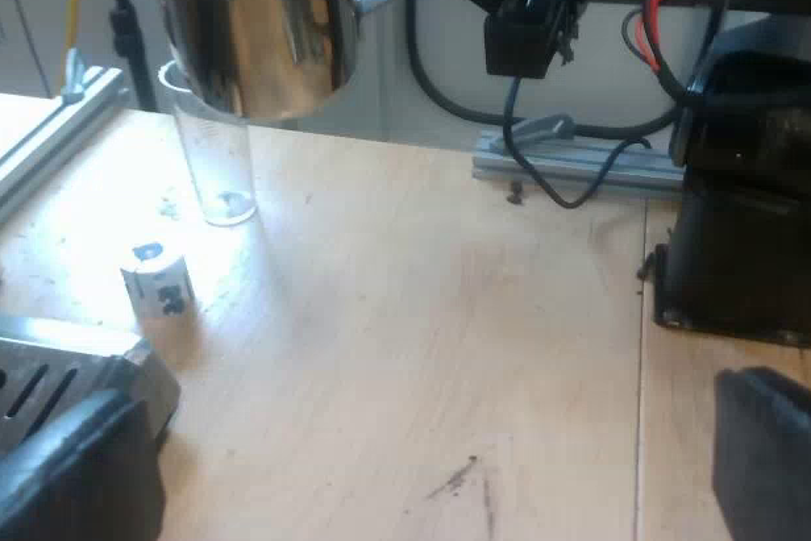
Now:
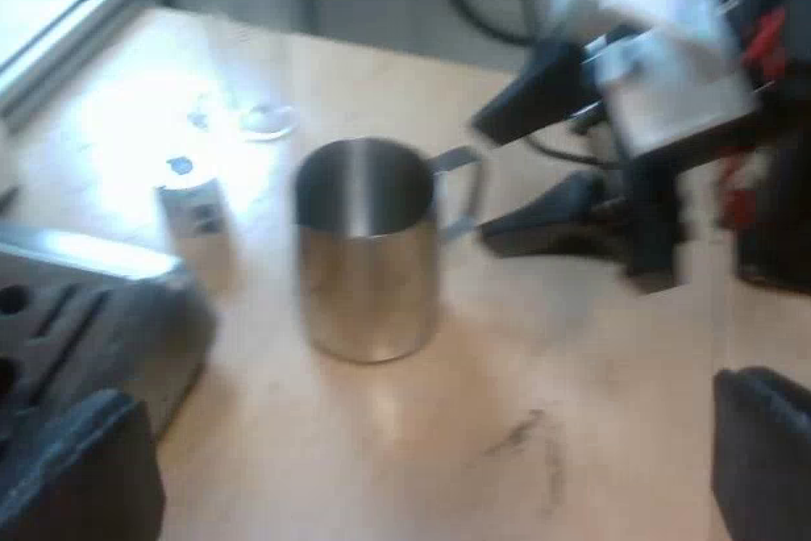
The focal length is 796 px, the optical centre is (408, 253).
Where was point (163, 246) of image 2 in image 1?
[131, 326]
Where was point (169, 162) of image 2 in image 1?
[135, 249]
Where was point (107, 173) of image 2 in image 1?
[82, 263]
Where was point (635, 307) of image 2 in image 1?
[565, 358]
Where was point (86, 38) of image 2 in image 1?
[64, 142]
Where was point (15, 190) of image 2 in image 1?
out of view
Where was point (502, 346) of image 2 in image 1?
[443, 401]
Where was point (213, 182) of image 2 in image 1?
[177, 265]
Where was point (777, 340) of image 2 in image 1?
[695, 381]
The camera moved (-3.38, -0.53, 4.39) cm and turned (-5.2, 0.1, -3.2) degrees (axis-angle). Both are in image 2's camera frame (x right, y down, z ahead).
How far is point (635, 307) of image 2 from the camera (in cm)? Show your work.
Match in image 1: (565, 358)
Lens distortion: small
With the camera's turn undone = (565, 358) rotated by (5.2, -0.1, 3.2) degrees = (558, 294)
Shift in x = 558 − 635 = -77 px
Pixels from centre = 558 − 408 = 150 px
Depth = (focal length × move right − pixels from centre × move ahead) / shift = (796 × (-3.38) − 150 × 4.39) / (-77) = (-2690.48 − 658.5) / (-77) = -3348.98 / (-77) = 43.5 cm
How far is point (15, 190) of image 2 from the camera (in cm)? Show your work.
Match in image 1: out of view, so can't triangulate
Depth ≈ 49.6 cm
